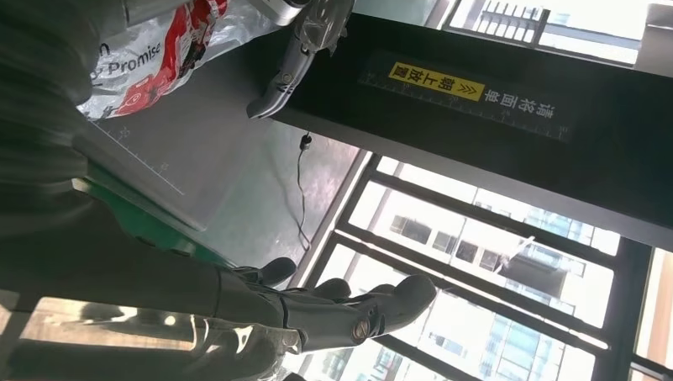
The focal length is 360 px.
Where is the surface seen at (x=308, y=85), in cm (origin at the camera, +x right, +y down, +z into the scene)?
(-2.8, -10.5, 36.2)

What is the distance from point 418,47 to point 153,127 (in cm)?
24.5

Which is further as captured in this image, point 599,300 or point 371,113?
point 599,300

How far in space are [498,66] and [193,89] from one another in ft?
0.87

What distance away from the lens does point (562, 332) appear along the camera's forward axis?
2.45 m

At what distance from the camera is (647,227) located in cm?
27.5

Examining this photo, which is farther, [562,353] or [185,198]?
[562,353]

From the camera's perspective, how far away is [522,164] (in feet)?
0.99

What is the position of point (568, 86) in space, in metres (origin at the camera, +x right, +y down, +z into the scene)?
(0.200, -0.090, 0.312)

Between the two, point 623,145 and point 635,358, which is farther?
point 635,358

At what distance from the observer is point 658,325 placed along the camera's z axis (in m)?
2.31

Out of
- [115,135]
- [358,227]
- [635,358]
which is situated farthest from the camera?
[358,227]

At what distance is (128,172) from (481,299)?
2.86 metres

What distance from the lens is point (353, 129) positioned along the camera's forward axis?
341mm

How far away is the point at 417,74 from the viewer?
337mm

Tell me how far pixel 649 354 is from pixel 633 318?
0.22 m

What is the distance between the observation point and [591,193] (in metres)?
0.28

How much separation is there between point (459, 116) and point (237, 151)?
8.74 inches

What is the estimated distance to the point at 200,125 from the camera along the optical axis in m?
0.32

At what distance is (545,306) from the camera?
2570mm

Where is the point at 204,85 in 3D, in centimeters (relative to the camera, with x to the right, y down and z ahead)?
(-11.1, -8.8, 30.4)

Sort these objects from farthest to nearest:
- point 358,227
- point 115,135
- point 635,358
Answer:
point 358,227
point 635,358
point 115,135

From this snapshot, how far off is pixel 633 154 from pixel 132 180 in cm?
39.5
